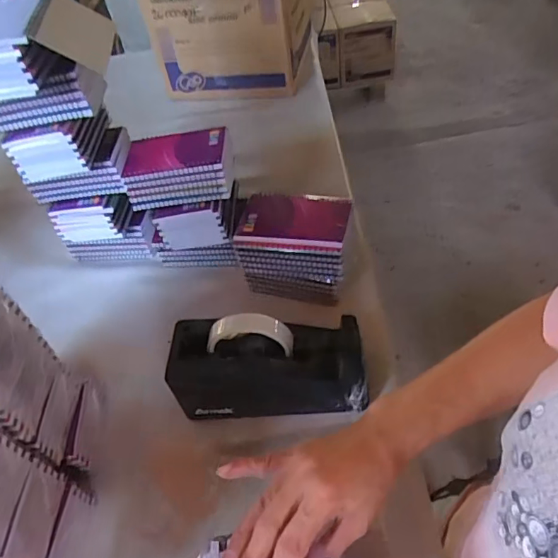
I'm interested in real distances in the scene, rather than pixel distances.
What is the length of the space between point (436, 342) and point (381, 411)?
1.228m

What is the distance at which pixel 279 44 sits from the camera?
94.8 centimetres

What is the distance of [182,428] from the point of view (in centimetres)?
53.7

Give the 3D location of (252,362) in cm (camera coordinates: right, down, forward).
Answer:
(-2.7, 8.3, 48.5)

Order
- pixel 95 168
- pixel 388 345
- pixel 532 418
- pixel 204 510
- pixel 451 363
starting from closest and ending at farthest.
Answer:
1. pixel 532 418
2. pixel 451 363
3. pixel 204 510
4. pixel 95 168
5. pixel 388 345

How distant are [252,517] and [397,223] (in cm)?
158.2

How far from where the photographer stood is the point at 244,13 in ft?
2.790

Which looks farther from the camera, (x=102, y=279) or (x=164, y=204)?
(x=102, y=279)

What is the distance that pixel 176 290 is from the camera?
700 millimetres

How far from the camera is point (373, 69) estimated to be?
229.6cm

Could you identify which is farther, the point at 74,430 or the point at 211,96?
the point at 211,96

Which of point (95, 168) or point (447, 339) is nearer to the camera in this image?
point (95, 168)

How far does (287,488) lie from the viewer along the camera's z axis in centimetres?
32.7

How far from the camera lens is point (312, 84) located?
3.333ft

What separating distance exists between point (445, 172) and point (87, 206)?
1.636 meters

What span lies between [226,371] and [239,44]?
2.330 ft

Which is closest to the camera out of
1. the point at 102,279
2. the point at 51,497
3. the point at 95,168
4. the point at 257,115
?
the point at 51,497

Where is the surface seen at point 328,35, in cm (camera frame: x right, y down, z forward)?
(21.8, -107.5, 212.0)

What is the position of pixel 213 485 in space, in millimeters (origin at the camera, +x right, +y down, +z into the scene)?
(-67, 213, 502)

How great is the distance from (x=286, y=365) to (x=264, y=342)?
3.2cm

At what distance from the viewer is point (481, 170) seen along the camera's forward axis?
6.433ft

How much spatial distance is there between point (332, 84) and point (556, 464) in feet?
7.316

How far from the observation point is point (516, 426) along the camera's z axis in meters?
0.266
